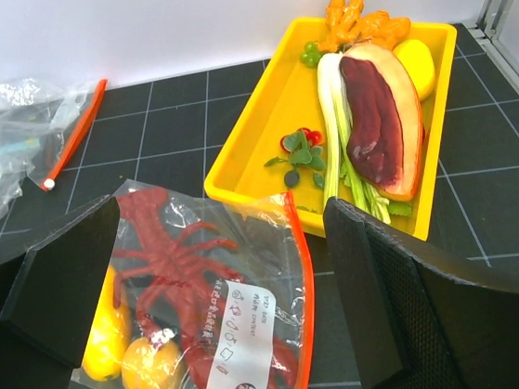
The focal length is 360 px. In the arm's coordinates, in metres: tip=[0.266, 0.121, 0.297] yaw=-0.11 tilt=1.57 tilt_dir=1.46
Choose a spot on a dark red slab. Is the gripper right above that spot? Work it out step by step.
Dark red slab: pixel (378, 114)
Going straight down, the gripper lands at: (291, 357)
Offset right in the image ≈ 0.138 m
Offset up in the image ≈ 0.251 m
Image right, in the arm's axes = (cos(yaw), sin(yaw)) = (cos(-0.11), sin(-0.11)) = (0.994, -0.110)
Image up, in the arm's axes = (-sin(yaw), cos(yaw)) = (0.110, 0.994)
Move = offset right × image right + offset up × image up = 0.138 × (0.994, -0.110) + 0.251 × (0.110, 0.994) = (0.165, 0.234) m
Target = tip + move = (0.266, 0.121) + (0.165, 0.234) = (0.431, 0.355) m
Distance to move = √(0.165² + 0.234²) = 0.286 m
Lined up (within 0.02 m)? 0.286 ≥ 0.02, so no
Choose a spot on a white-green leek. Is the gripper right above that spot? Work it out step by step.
White-green leek: pixel (329, 101)
Going straight down, the gripper lands at: (291, 357)
Offset right in the image ≈ 0.091 m
Offset up in the image ≈ 0.325 m
Image right, in the arm's axes = (cos(yaw), sin(yaw)) = (cos(-0.11), sin(-0.11)) = (0.994, -0.110)
Image up, in the arm's axes = (-sin(yaw), cos(yaw)) = (0.110, 0.994)
Move = offset right × image right + offset up × image up = 0.091 × (0.994, -0.110) + 0.325 × (0.110, 0.994) = (0.126, 0.313) m
Target = tip + move = (0.266, 0.121) + (0.126, 0.313) = (0.392, 0.434) m
Distance to move = √(0.126² + 0.313²) = 0.337 m
Lined up (within 0.02 m)? 0.337 ≥ 0.02, so no
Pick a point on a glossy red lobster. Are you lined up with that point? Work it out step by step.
Glossy red lobster: pixel (171, 264)
Going straight down, the gripper lands at: (291, 357)
Offset right in the image ≈ -0.122 m
Offset up in the image ≈ 0.095 m
Image right, in the arm's axes = (cos(yaw), sin(yaw)) = (cos(-0.11), sin(-0.11)) = (0.994, -0.110)
Image up, in the arm's axes = (-sin(yaw), cos(yaw)) = (0.110, 0.994)
Move = offset right × image right + offset up × image up = -0.122 × (0.994, -0.110) + 0.095 × (0.110, 0.994) = (-0.111, 0.108) m
Target = tip + move = (0.266, 0.121) + (-0.111, 0.108) = (0.155, 0.229) m
Distance to move = √((-0.111)² + 0.108²) = 0.155 m
Lined up (within 0.02 m)? 0.155 ≥ 0.02, so no
